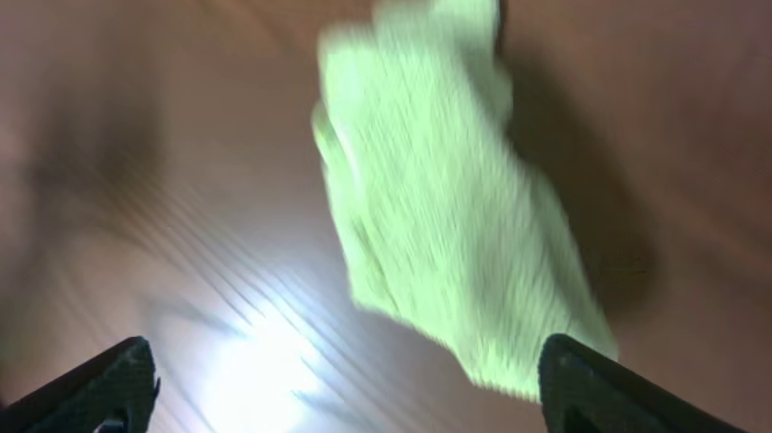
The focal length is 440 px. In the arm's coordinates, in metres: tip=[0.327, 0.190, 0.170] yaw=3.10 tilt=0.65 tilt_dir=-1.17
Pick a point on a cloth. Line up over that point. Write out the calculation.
Cloth: pixel (459, 245)
Where the gripper would land: (419, 319)
Error right in the image ≈ 0.021 m
Error up in the image ≈ 0.034 m
Image right, in the arm's axes = (cos(yaw), sin(yaw)) = (cos(3.10), sin(3.10)) = (-0.999, 0.042)
Image up, in the arm's axes = (-sin(yaw), cos(yaw)) = (-0.042, -0.999)
Move = error right × image right + error up × image up = 0.021 × (-0.999, 0.042) + 0.034 × (-0.042, -0.999) = (-0.022, -0.033) m
Target = tip + move = (0.327, 0.190) + (-0.022, -0.033) = (0.305, 0.157) m
Distance to move = √((-0.022)² + (-0.033)²) = 0.040 m
Lined up to begin with (within 0.02 m)? 0.040 ≥ 0.02, so no
